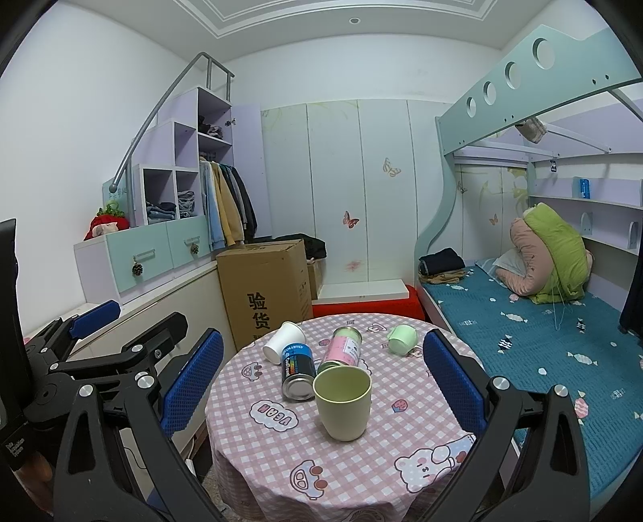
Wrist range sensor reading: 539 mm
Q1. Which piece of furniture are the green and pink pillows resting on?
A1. Bed

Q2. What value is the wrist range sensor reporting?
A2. 539 mm

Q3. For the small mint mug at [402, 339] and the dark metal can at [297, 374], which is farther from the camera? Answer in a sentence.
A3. The small mint mug is further.

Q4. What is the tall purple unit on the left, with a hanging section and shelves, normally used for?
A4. It is used for storing clothes.

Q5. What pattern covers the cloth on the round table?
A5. It has a pink and white checked pattern with cartoon pictures.

